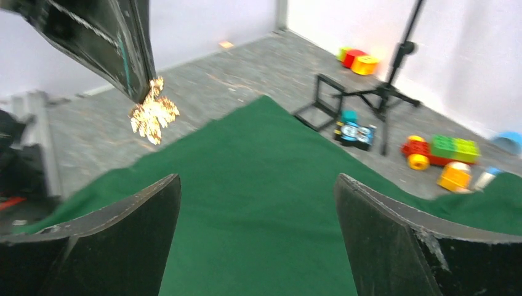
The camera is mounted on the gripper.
Estimate the straight-line distance from the gripper tips to the green fabric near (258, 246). [centimetres] Roughly is fine. Spell it out. -> twenty-five centimetres
